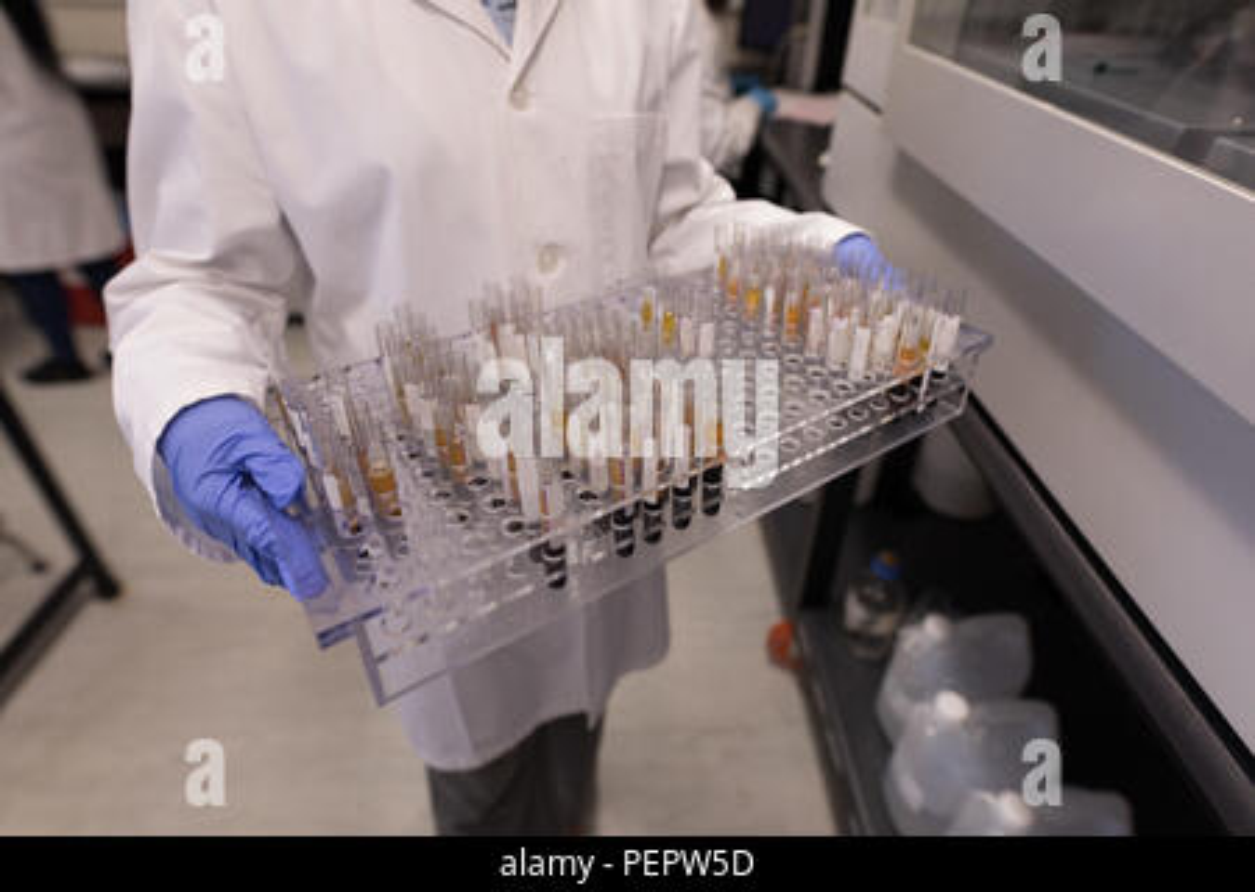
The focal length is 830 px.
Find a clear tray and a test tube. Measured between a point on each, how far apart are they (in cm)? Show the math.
Clear tray: at (601, 539), depth ≈ 58.1 cm
Test tube: at (553, 525), depth ≈ 53.7 cm
Difference in the image plane ≈ 3.2 cm
Depth difference = 58.1 - 53.7 = 4.4 cm
Distance = √(difference in the image plane² + depth difference²) = √(3.2² + 4.4²) = 5.4 cm
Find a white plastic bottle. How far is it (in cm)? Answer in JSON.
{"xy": [1044, 818], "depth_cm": 89.6}
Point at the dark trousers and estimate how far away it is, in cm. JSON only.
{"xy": [525, 787], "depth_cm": 95.7}
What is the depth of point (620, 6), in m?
0.70
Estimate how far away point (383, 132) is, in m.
0.62
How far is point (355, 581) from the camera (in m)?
0.51
